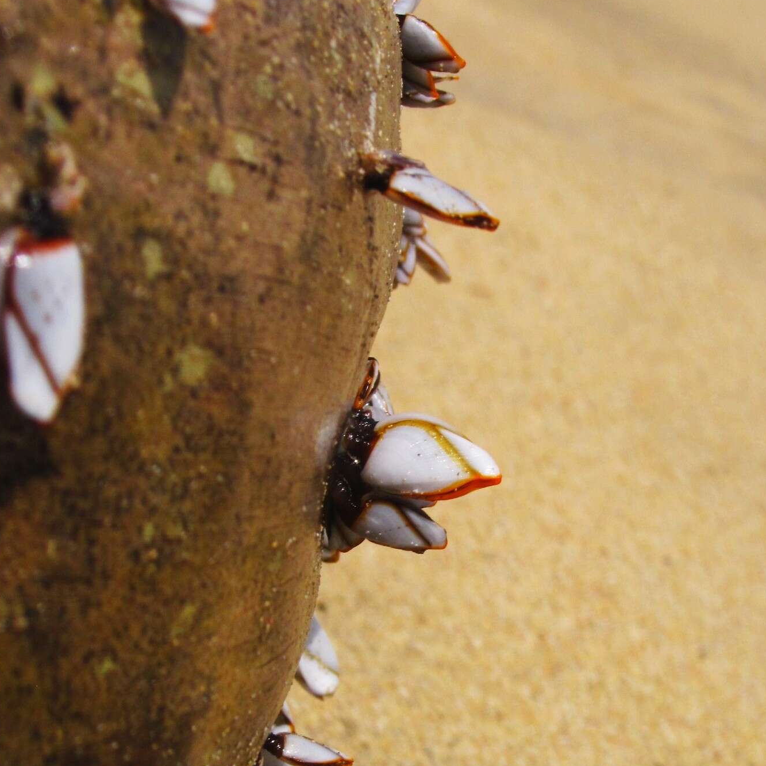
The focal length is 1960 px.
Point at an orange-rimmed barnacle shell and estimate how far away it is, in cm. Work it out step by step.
Position in the image: (424, 191)
Endpoints: (362, 160), (496, 227)
Apparent size = √((496 − 362)² + (227 − 160)²) = 150 px
Actual size ≈ 1.7 cm
Distance = focal length × actual size / apparent size = 1960 × 1.7 / 150 = 22.2 cm
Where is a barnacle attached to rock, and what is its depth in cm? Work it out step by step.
Position in the image: (38, 313)
Endpoints: (42, 421), (47, 210)
Apparent size = √((47 − 42)² + (421 − 210)²) = 211 px
Actual size ≈ 2.0 cm
Distance = focal length × actual size / apparent size = 1960 × 2.0 / 211 = 18.6 cm
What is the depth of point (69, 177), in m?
0.191
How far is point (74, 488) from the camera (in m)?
0.197
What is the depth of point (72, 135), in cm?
19.2
